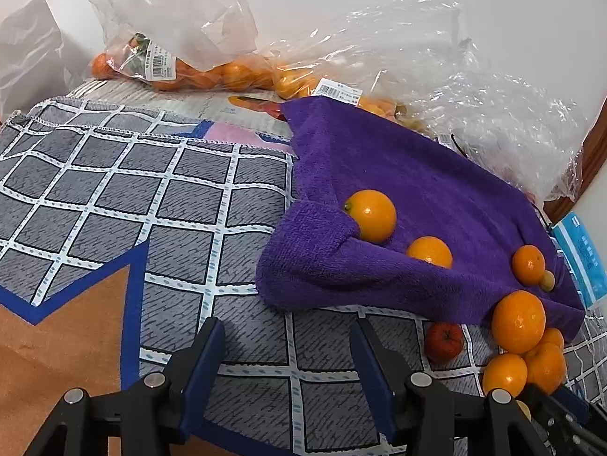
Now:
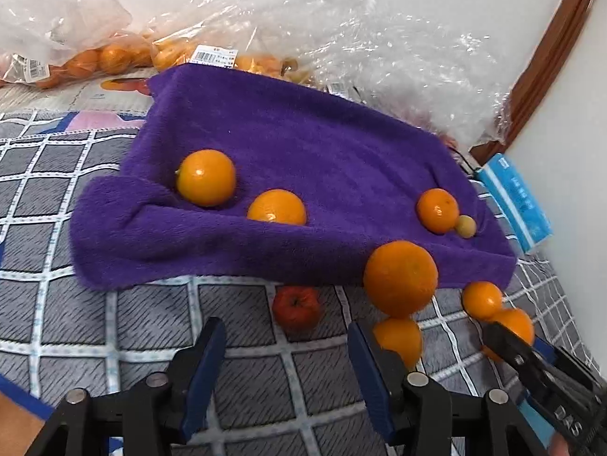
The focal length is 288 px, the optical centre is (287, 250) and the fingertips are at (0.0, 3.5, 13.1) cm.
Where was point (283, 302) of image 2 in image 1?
[438, 336]
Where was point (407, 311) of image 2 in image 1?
[523, 352]
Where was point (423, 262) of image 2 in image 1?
[539, 311]
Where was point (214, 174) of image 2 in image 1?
[381, 215]
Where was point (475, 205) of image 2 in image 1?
[555, 262]
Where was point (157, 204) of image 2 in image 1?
[356, 237]
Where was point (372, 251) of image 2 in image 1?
[500, 298]
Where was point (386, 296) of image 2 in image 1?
[512, 338]
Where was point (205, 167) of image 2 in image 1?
[374, 207]
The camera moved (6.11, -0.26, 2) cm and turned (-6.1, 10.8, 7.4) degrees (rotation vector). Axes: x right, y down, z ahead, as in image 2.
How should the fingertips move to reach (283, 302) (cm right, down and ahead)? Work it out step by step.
Same point in image 1: (438, 336)
Lens distortion: too large to triangulate
Depth ≈ 13.3 cm
Right of the camera = (x - centre x) · depth / focal length = (283 - 287) · 13.3 / 288 = -0.2 cm
Down from the camera = (y - centre y) · depth / focal length = (302 - 250) · 13.3 / 288 = 2.4 cm
From the fingertips = (right, down, depth) - fingertips = (-0.2, 2.4, 13.3) - (0.0, 3.5, 13.1) = (-0.2, -1.1, 0.2) cm
Would the fingertips close on that exact spot? maybe
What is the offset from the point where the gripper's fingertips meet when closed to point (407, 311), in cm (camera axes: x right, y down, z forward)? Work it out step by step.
Same point in image 1: (523, 352)
Lens distortion: too large to triangulate
Depth ≈ 13.4 cm
Right of the camera ≈ 6.0 cm
Down from the camera ≈ 3.1 cm
From the fingertips = (right, down, depth) - fingertips = (6.0, 3.1, 13.4) - (0.0, 3.5, 13.1) = (6.0, -0.4, 0.3) cm
Would the fingertips close on that exact spot? no
